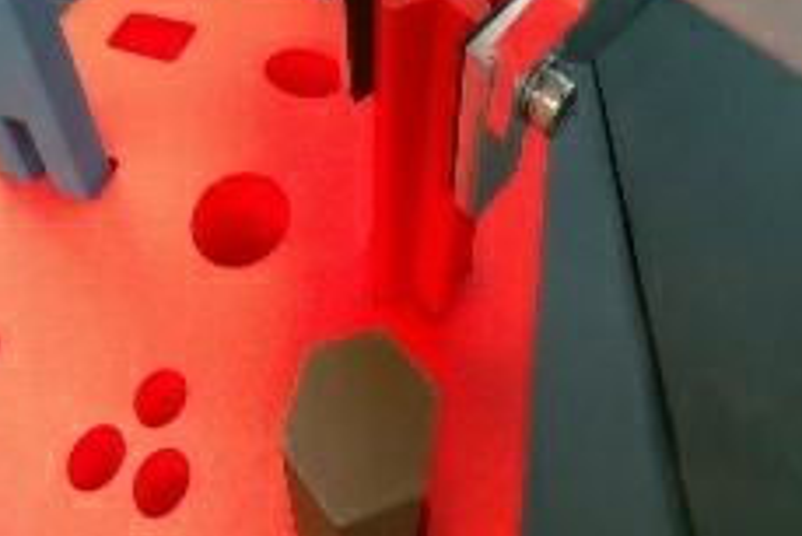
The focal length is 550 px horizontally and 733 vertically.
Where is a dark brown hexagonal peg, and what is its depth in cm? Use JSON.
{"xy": [362, 415], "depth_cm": 11.1}
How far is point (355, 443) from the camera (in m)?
0.11
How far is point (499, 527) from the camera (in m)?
0.15
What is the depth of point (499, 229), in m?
0.21
